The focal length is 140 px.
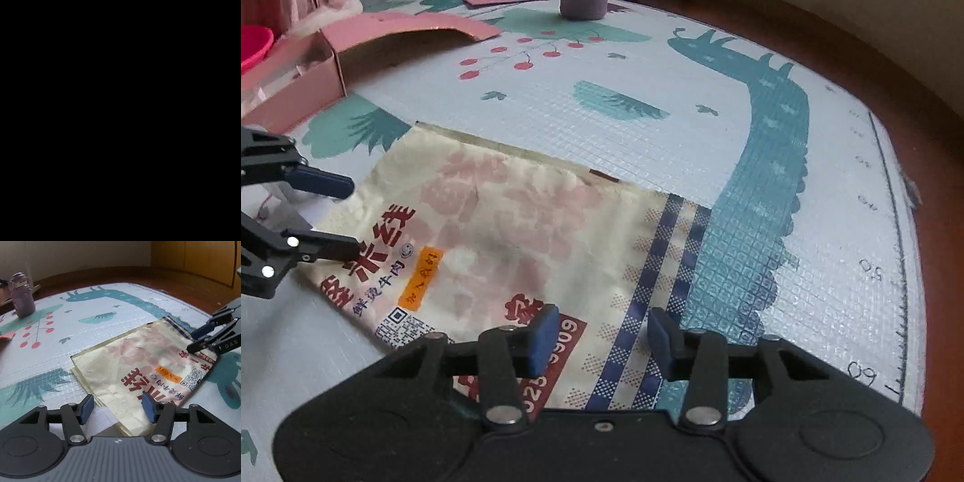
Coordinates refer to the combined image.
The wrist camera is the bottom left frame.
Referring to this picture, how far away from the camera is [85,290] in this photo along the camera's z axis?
0.64 meters

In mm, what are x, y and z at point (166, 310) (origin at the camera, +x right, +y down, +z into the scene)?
(141, -155, 388)

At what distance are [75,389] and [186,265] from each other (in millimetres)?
1387

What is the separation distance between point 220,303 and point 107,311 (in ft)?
2.04

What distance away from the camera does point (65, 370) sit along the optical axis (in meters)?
0.21

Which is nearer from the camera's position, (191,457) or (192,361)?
(191,457)

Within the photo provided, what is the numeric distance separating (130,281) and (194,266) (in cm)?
67.2

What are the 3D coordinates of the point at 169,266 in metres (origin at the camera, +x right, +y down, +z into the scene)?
(0.513, -0.997, 1.136)

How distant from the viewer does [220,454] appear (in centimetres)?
3.8

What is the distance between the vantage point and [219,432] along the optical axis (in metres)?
0.05

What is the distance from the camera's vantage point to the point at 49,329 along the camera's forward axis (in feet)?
1.05

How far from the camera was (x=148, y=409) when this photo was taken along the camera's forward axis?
11.6 centimetres

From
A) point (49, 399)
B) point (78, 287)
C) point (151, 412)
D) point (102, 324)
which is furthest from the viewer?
point (78, 287)

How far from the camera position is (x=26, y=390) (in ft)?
0.57

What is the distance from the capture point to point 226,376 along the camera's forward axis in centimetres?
18.6

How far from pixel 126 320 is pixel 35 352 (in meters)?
0.22

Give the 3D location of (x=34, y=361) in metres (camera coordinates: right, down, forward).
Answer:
(-0.163, -0.001, 0.226)

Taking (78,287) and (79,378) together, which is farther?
(78,287)

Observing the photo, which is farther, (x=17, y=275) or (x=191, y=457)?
(x=17, y=275)

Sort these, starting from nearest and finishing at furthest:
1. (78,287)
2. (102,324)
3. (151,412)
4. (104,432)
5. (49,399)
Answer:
(151,412)
(104,432)
(49,399)
(102,324)
(78,287)

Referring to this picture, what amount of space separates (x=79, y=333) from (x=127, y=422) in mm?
217

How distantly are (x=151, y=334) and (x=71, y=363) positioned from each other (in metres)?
0.15

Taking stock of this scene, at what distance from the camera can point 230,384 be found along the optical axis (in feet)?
0.56
